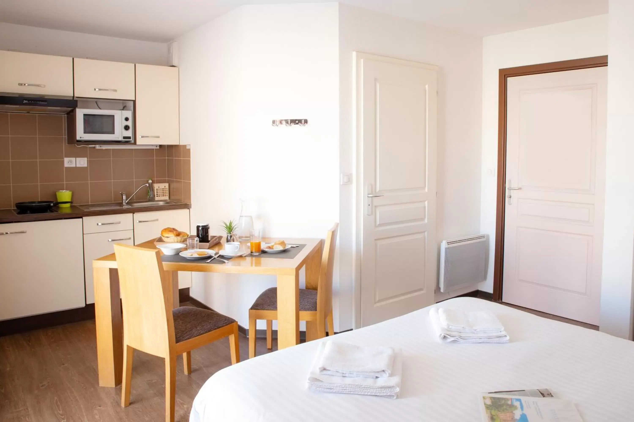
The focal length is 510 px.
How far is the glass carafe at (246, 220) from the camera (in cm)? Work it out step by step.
Endpoints: (247, 200), (241, 241)
Actual size ≈ 29.6 cm
Size in the image = √((247 - 241)² + (241 - 200)²) = 41 px
Depth = focal length × actual size / size in the image = 510 × 29.6 / 41 = 368.2 cm
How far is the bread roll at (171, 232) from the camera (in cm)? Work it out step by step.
Endpoints: (160, 232), (179, 232)
Actual size ≈ 12.1 cm
Size in the image = 179 - 160 = 19 px
Depth = focal length × actual size / size in the image = 510 × 12.1 / 19 = 324.8 cm
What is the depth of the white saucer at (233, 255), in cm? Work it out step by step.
Endpoints: (218, 253), (247, 254)
Actual size ≈ 17.0 cm
Size in the image = √((247 - 218)² + (254 - 253)²) = 29 px
Depth = focal length × actual size / size in the image = 510 × 17.0 / 29 = 299.0 cm
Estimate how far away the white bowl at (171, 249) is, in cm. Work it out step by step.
Endpoints: (156, 247), (186, 245)
Actual size ≈ 17.5 cm
Size in the image = √((186 - 156)² + (247 - 245)²) = 30 px
Depth = focal length × actual size / size in the image = 510 × 17.5 / 30 = 297.5 cm
